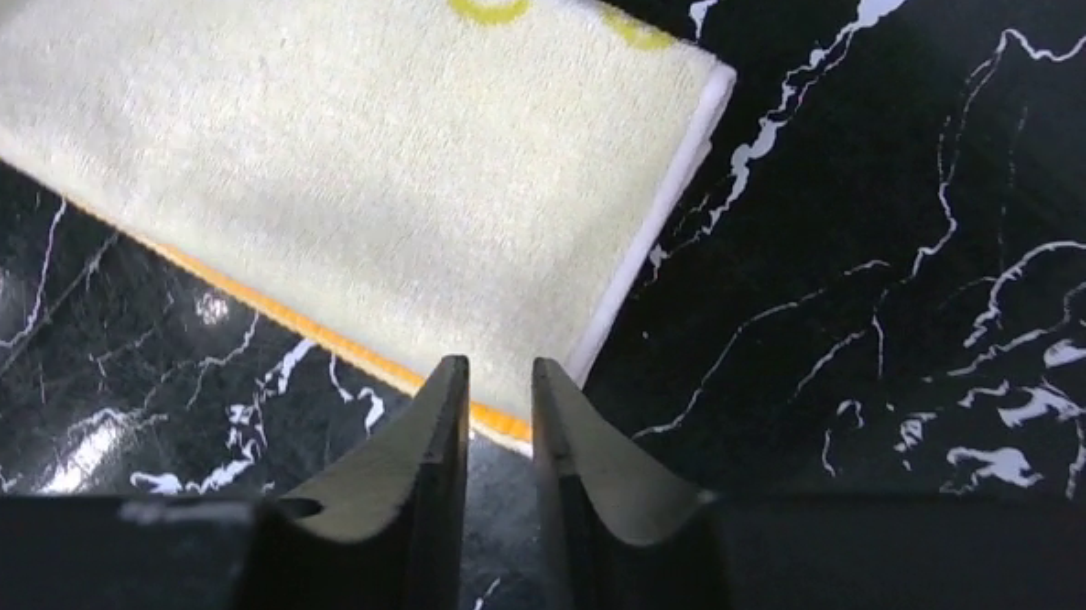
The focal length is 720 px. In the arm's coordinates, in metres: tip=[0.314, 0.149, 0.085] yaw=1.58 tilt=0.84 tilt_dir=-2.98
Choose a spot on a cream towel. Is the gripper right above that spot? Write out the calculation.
Cream towel: at (392, 134)
Spot straight below the gripper: (530, 344)
Offset right in the image ≈ -0.041 m
Offset up in the image ≈ 0.059 m
Image right, in the arm's axes = (cos(yaw), sin(yaw)) = (cos(1.58), sin(1.58)) = (-0.009, 1.000)
Image up, in the arm's axes = (-sin(yaw), cos(yaw)) = (-1.000, -0.009)
Move = offset right · image right + offset up · image up = -0.041 · (-0.009, 1.000) + 0.059 · (-1.000, -0.009) = (-0.059, -0.042) m
New position = tip + move = (0.314, 0.149) + (-0.059, -0.042) = (0.255, 0.107) m
Distance to move = √((-0.059)² + (-0.042)²) = 0.072 m
Lined up (within 0.02 m)? 0.072 ≥ 0.02, so no
